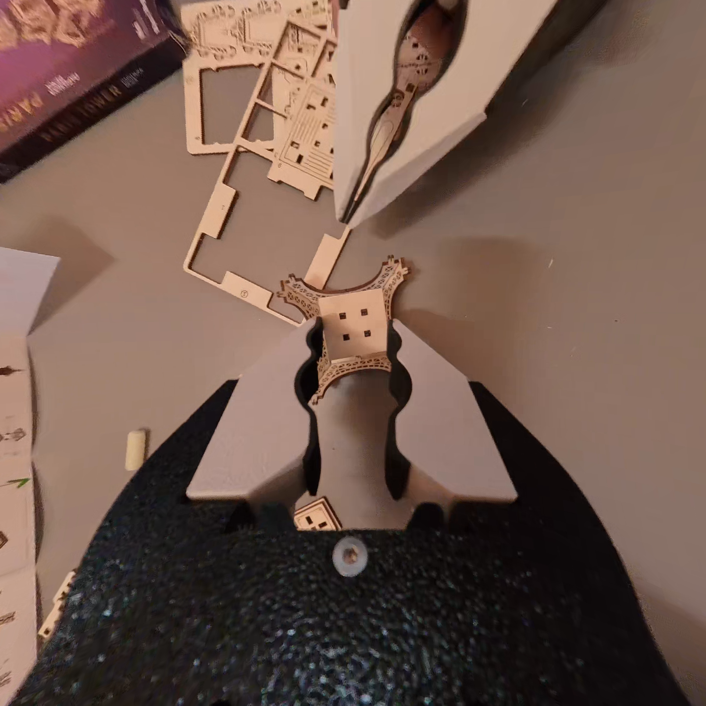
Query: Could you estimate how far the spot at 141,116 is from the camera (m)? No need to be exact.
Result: About 0.20 m.
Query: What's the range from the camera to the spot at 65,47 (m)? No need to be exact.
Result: About 0.18 m.
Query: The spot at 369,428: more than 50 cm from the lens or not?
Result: No.
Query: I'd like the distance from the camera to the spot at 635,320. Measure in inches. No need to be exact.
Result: About 7 in.
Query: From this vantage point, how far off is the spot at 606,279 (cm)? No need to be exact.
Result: About 18 cm.
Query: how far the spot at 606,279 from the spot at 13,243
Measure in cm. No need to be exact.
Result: About 39 cm.
